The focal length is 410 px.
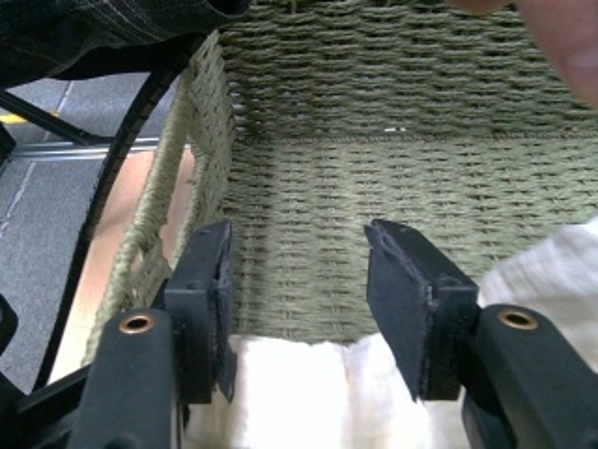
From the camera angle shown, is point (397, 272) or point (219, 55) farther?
point (219, 55)

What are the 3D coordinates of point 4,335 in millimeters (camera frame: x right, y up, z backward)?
(-177, -67, -229)

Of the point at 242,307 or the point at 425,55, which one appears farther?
the point at 425,55

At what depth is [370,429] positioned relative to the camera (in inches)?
8.08

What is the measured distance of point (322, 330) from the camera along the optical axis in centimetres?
24.8

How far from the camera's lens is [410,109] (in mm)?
314

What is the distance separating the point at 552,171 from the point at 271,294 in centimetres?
22.7

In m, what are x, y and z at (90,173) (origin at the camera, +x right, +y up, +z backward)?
(-0.649, 0.160, -1.215)

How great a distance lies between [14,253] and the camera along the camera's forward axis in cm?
105.5

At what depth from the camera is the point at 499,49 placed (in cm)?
27.5

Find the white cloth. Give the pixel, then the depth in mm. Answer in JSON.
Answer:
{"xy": [301, 393], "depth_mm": 215}

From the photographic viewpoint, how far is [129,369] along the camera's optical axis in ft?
0.18

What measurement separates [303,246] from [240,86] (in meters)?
0.13

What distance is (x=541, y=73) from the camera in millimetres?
290

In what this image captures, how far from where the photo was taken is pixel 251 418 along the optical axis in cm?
20.8

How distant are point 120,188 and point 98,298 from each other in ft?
0.29

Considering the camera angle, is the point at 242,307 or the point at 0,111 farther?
the point at 0,111
